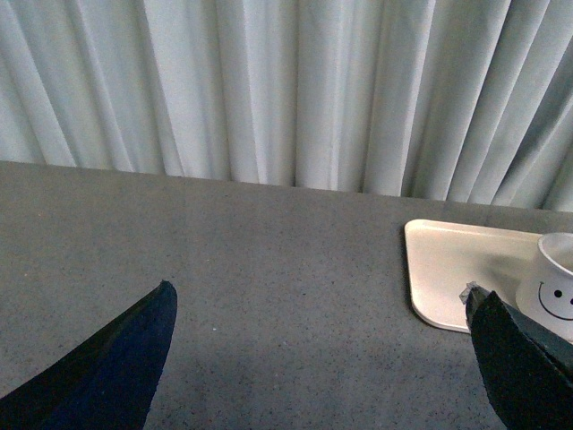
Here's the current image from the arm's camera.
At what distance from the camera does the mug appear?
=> 39.2 centimeters
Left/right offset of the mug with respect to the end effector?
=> 27.7 centimeters to the right
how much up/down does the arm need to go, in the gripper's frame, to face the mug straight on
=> 20.1 centimeters down
